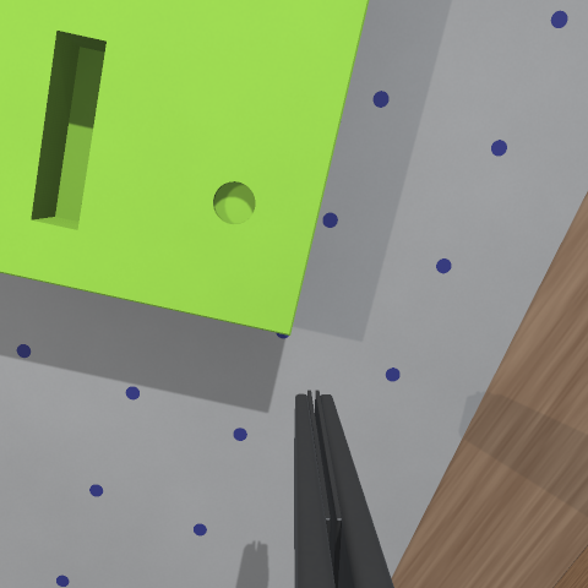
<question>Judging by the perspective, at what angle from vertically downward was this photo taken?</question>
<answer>About 11°</answer>
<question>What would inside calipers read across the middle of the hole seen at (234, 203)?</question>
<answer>About 1.1 cm</answer>
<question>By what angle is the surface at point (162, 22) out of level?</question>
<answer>About 0°</answer>
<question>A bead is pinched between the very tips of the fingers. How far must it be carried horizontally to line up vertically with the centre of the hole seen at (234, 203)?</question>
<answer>About 4.9 cm</answer>
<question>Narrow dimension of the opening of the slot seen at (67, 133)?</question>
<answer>About 1.2 cm</answer>
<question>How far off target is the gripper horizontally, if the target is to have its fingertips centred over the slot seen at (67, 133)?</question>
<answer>About 8.7 cm</answer>
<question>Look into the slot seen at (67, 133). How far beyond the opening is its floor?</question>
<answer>About 1.7 cm</answer>
